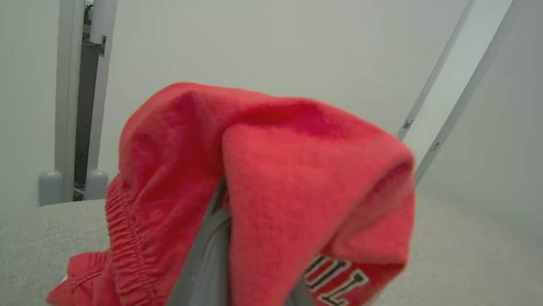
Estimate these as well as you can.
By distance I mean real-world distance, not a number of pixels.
**Now find how far point <505, 275> is from point <321, 16>.**
603 millimetres

**What's the distance from my viewpoint to point <23, 143>?**
384 millimetres

**Is point <497, 263> set back farther from the camera than point <321, 16>?**
no

**Guess how far point <6, 181> is from the lens.**
389 millimetres

**At what distance from the camera does point <505, 275> appear?**
406 millimetres

